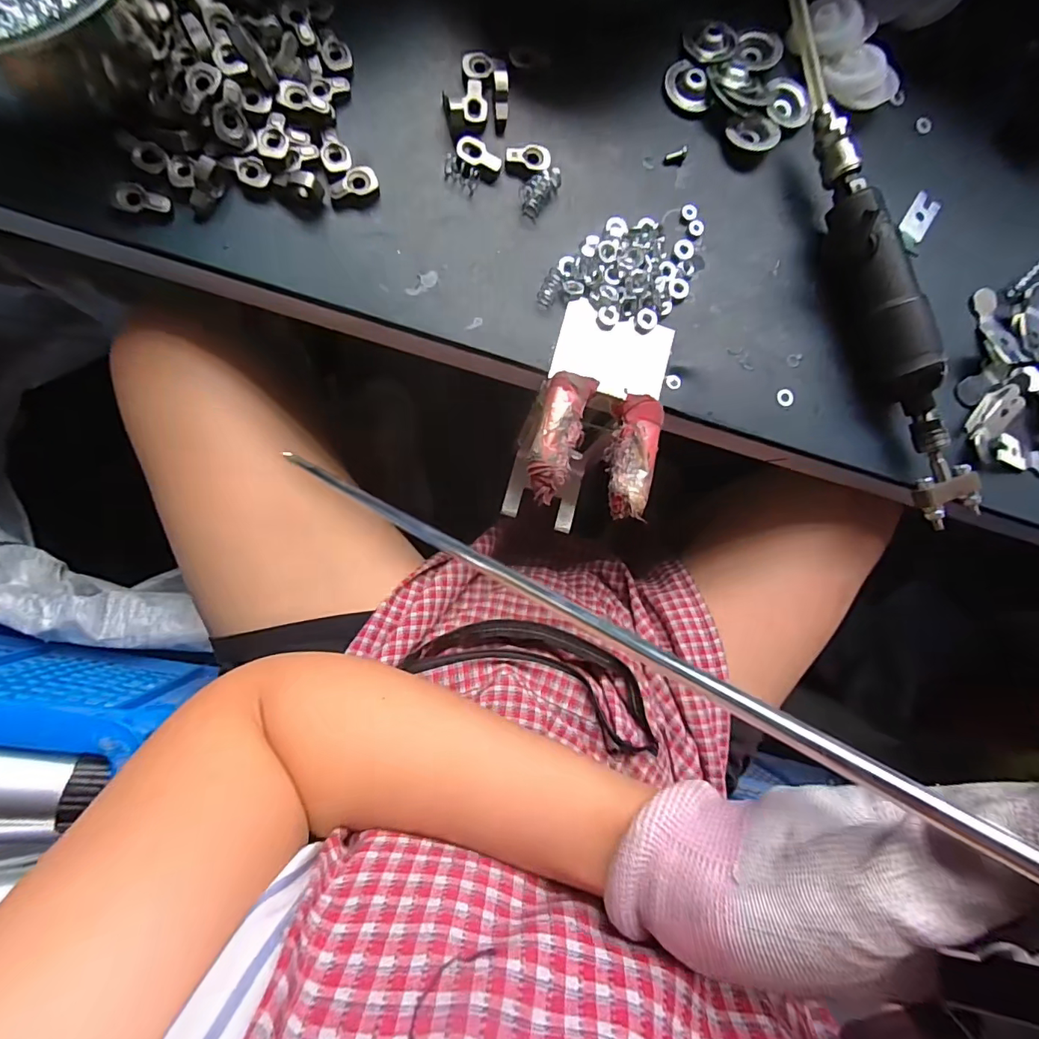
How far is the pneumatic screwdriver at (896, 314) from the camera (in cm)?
33.6
